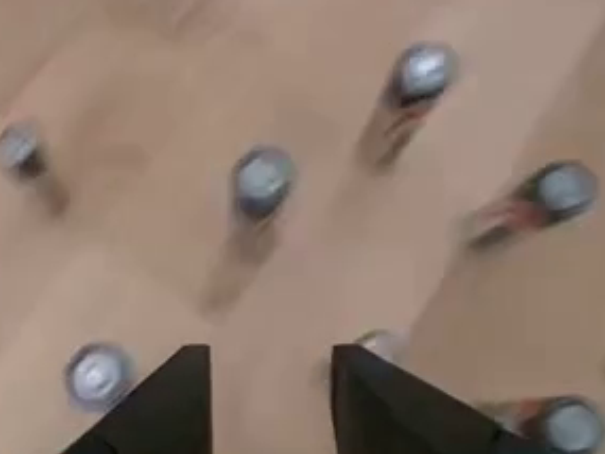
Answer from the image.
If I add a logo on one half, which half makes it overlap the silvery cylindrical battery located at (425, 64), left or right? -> right
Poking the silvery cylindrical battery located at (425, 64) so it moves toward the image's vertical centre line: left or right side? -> right
